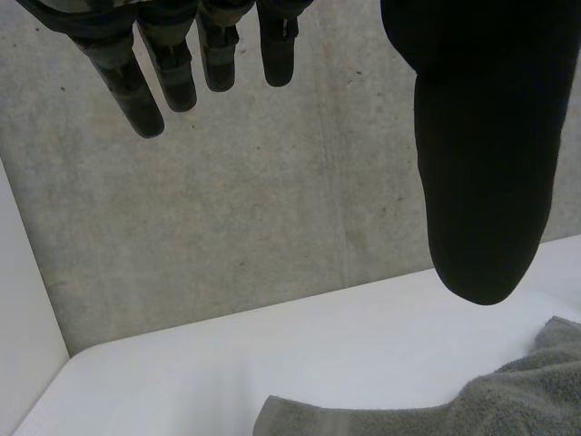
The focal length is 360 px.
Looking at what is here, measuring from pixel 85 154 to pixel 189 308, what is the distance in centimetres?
34.3

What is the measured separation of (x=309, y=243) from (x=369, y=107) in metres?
0.293

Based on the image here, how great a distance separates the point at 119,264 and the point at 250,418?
38.5cm

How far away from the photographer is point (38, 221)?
631mm

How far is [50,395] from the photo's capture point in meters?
0.567

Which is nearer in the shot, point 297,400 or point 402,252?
point 297,400

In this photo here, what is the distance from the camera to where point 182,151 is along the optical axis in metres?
0.650

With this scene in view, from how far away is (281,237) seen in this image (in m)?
0.716

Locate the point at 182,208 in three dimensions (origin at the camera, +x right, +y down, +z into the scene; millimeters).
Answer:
(-206, -24, 671)

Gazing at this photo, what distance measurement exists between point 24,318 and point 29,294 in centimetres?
4.2

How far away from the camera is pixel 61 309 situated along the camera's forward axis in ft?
2.195

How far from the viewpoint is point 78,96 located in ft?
1.978

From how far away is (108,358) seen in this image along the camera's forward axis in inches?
25.43

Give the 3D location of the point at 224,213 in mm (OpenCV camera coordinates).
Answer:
(-128, -15, 686)

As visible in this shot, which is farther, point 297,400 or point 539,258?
point 539,258

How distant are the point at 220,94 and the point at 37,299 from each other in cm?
48.7

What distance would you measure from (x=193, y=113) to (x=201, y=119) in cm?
1.8

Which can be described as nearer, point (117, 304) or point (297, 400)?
point (297, 400)

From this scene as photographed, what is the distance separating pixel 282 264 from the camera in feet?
2.391

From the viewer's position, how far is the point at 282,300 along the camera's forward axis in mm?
742

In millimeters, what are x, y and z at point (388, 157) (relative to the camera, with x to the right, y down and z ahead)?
(197, -128, 720)
